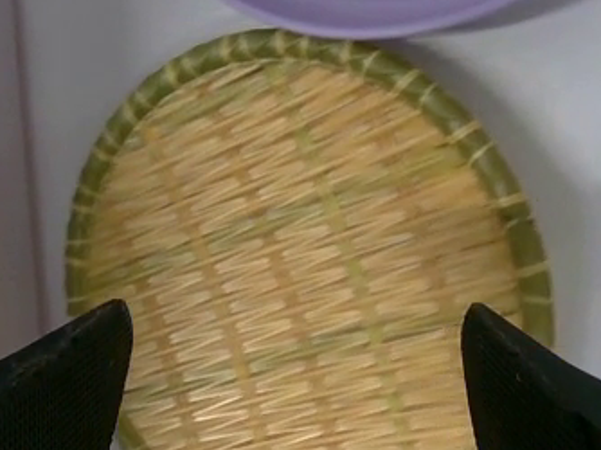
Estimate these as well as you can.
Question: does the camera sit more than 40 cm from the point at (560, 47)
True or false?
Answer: false

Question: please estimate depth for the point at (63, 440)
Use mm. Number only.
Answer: 111

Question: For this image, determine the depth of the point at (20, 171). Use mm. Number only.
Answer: 294

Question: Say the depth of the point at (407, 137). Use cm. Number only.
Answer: 20.5

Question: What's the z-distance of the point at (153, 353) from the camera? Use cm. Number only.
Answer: 26.5

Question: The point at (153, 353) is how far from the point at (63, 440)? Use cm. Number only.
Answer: 15.5

